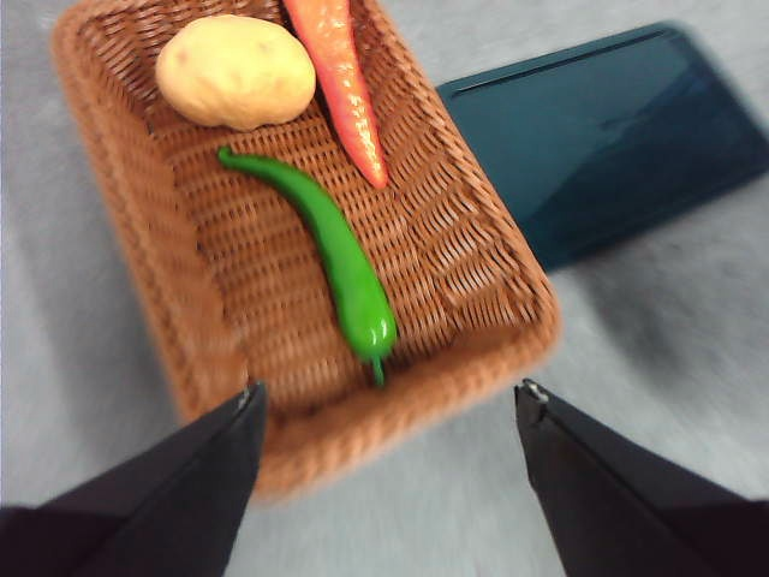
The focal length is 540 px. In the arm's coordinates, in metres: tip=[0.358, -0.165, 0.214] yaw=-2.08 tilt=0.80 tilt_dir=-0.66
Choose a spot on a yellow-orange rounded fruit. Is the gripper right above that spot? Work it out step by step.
Yellow-orange rounded fruit: pixel (233, 71)
Spot straight below the gripper: (341, 490)
Offset right in the image ≈ -0.074 m
Offset up in the image ≈ 0.219 m
Image right, in the arm's axes = (cos(yaw), sin(yaw)) = (cos(-2.08), sin(-2.08)) = (-0.487, -0.873)
Image up, in the arm's axes = (-sin(yaw), cos(yaw)) = (0.873, -0.487)
Move = offset right × image right + offset up × image up = -0.074 × (-0.487, -0.873) + 0.219 × (0.873, -0.487) = (0.227, -0.042) m
Target = tip + move = (0.358, -0.165) + (0.227, -0.042) = (0.585, -0.207) m
Distance to move = √(0.227² + (-0.042)²) = 0.231 m
Lined up (within 0.02 m)? 0.231 ≥ 0.02, so no
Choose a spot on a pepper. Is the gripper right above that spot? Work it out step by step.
Pepper: pixel (343, 257)
Spot straight below the gripper: (341, 490)
Offset right in the image ≈ -0.007 m
Offset up in the image ≈ 0.119 m
Image right, in the arm's axes = (cos(yaw), sin(yaw)) = (cos(-2.08), sin(-2.08)) = (-0.487, -0.873)
Image up, in the arm's axes = (-sin(yaw), cos(yaw)) = (0.873, -0.487)
Move = offset right × image right + offset up × image up = -0.007 × (-0.487, -0.873) + 0.119 × (0.873, -0.487) = (0.107, -0.052) m
Target = tip + move = (0.358, -0.165) + (0.107, -0.052) = (0.465, -0.217) m
Distance to move = √(0.107² + (-0.052)²) = 0.119 m
Lined up (within 0.02 m)? 0.119 ≥ 0.02, so no
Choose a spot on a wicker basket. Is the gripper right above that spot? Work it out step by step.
Wicker basket: pixel (119, 228)
Spot straight below the gripper: (341, 490)
Offset right in the image ≈ -0.117 m
Offset up in the image ≈ 0.116 m
Image right, in the arm's axes = (cos(yaw), sin(yaw)) = (cos(-2.08), sin(-2.08)) = (-0.487, -0.873)
Image up, in the arm's axes = (-sin(yaw), cos(yaw)) = (0.873, -0.487)
Move = offset right × image right + offset up × image up = -0.117 × (-0.487, -0.873) + 0.116 × (0.873, -0.487) = (0.158, 0.046) m
Target = tip + move = (0.358, -0.165) + (0.158, 0.046) = (0.516, -0.119) m
Distance to move = √(0.158² + 0.046²) = 0.165 m
Lined up (within 0.02 m)? 0.165 ≥ 0.02, so no
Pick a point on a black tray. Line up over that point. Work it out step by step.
Black tray: pixel (600, 138)
Spot straight below the gripper: (341, 490)
Offset right in the image ≈ 0.189 m
Offset up in the image ≈ 0.254 m
Image right, in the arm's axes = (cos(yaw), sin(yaw)) = (cos(-2.08), sin(-2.08)) = (-0.487, -0.873)
Image up, in the arm's axes = (-sin(yaw), cos(yaw)) = (0.873, -0.487)
Move = offset right × image right + offset up × image up = 0.189 × (-0.487, -0.873) + 0.254 × (0.873, -0.487) = (0.130, -0.289) m
Target = tip + move = (0.358, -0.165) + (0.130, -0.289) = (0.488, -0.454) m
Distance to move = √(0.130² + (-0.289)²) = 0.317 m
Lined up before the move (within 0.02 m)? 0.317 ≥ 0.02, so no
